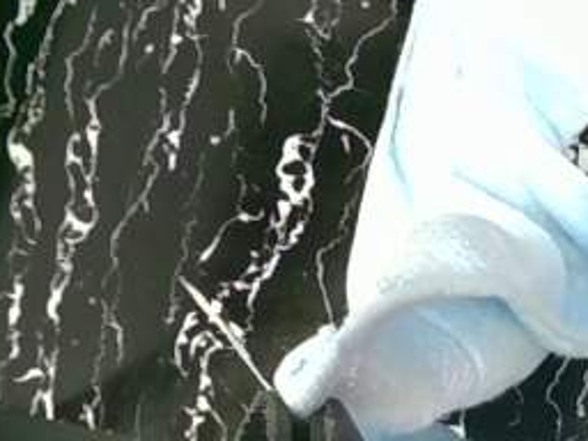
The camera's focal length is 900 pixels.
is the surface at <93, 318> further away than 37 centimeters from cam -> yep
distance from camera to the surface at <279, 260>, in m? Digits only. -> 0.546
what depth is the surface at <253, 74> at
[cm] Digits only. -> 58.6
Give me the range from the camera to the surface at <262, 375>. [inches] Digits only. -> 20.9
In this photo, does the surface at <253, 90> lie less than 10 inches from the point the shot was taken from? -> nope
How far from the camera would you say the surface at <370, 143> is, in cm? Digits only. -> 54.0
